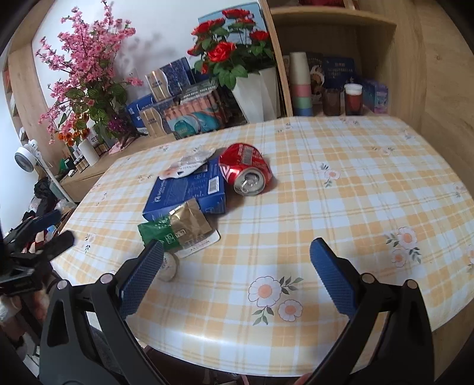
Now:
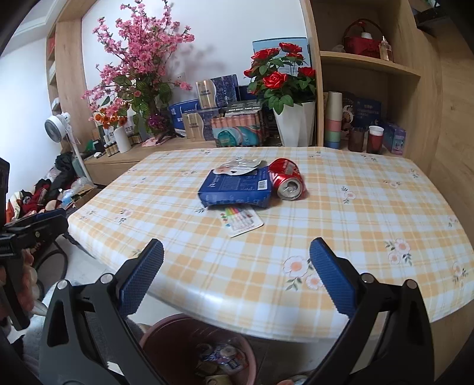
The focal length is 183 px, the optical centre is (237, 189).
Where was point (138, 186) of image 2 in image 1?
[100, 203]
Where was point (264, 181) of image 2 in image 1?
[215, 179]
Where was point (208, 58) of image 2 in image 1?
[156, 47]
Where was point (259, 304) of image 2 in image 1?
[222, 344]
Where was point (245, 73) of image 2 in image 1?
[189, 52]
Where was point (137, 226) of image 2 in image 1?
[99, 253]
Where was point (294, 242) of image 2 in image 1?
[262, 256]
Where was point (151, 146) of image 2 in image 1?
[117, 152]
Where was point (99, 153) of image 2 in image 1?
[72, 171]
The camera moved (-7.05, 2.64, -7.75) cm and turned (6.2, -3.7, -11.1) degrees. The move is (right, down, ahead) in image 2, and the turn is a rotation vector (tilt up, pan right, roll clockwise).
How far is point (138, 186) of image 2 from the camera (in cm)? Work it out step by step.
Same point in image 1: (100, 203)
Lens distortion: too large to triangulate
Depth ~ 55.3 cm
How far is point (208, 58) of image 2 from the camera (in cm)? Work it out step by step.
Same point in image 1: (156, 47)
Lens distortion: too large to triangulate
Depth ~ 86.4 cm
